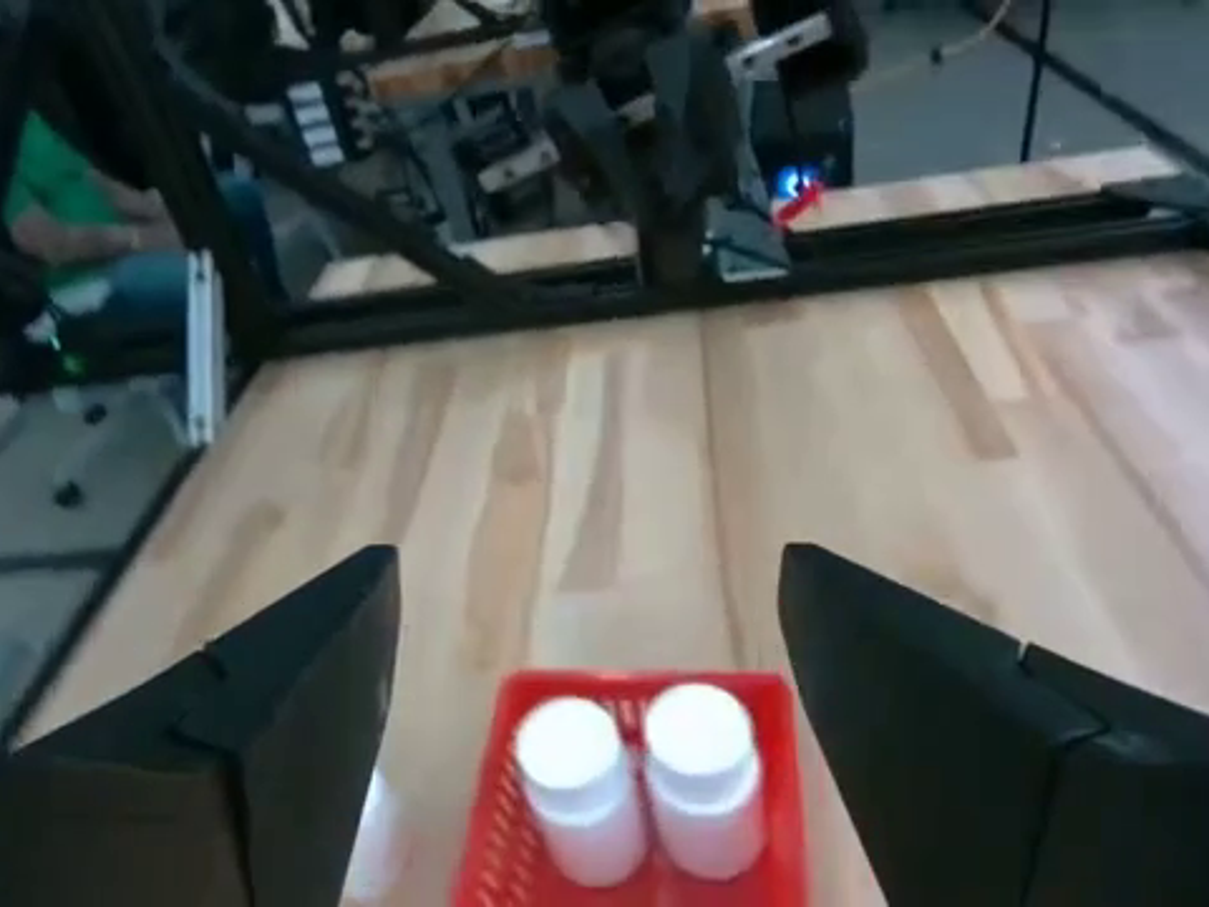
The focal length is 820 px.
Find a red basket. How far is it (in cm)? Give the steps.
Position in the image: (517, 867)
Opposite edges: (477, 788), (799, 788)
Size in the image = 799 - 477 = 322 px
Physical size ≈ 11.3 cm
Distance = focal length × physical size / size in the image = 820 × 11.3 / 322 = 28.8 cm
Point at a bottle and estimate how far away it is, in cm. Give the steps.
Position in the image: (573, 757)
Opposite edges: (532, 809), (630, 776)
Size in the image = √((630 - 532)² + (809 - 776)²) = 103 px
Physical size ≈ 3.6 cm
Distance = focal length × physical size / size in the image = 820 × 3.6 / 103 = 28.7 cm
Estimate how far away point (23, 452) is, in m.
2.396
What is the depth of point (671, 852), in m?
0.306
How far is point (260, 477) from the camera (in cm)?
58.4
